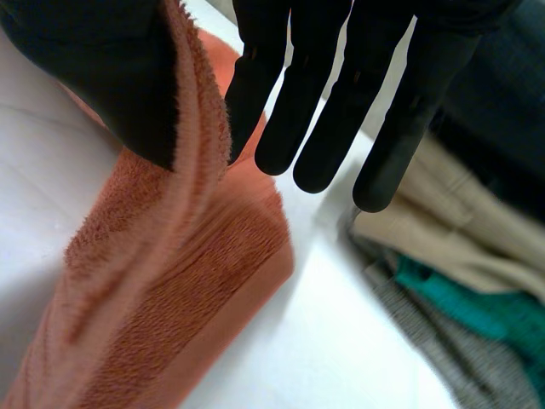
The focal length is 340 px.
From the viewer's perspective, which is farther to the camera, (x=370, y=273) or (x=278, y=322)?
(x=370, y=273)

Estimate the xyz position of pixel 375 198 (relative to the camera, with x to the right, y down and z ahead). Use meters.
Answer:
(0.039, -0.001, 0.123)

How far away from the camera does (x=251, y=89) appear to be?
0.413 feet

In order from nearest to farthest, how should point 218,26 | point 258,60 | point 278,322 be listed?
point 258,60, point 278,322, point 218,26

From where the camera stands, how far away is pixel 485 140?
183 millimetres

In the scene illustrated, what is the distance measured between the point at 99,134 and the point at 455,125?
217 millimetres

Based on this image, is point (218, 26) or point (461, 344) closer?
point (461, 344)

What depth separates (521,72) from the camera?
0.157 meters

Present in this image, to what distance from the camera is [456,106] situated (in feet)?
0.603

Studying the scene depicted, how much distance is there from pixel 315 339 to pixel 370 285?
0.293 feet

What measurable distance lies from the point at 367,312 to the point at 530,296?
0.327ft

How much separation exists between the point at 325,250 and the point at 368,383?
0.326 feet

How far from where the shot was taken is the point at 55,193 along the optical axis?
165 mm

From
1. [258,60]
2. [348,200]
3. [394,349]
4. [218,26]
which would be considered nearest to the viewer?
[258,60]

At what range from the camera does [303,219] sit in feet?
0.917

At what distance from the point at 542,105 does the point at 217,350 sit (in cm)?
19.1

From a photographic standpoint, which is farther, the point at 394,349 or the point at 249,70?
the point at 394,349

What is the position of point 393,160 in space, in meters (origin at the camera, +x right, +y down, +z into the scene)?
(0.045, -0.015, 0.120)

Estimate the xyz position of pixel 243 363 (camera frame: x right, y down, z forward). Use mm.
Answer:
(-13, 78, 161)

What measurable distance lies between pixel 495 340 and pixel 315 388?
5.39 inches

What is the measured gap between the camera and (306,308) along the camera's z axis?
21.0cm

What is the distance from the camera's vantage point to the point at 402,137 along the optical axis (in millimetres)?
119

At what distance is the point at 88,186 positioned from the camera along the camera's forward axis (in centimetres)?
17.9
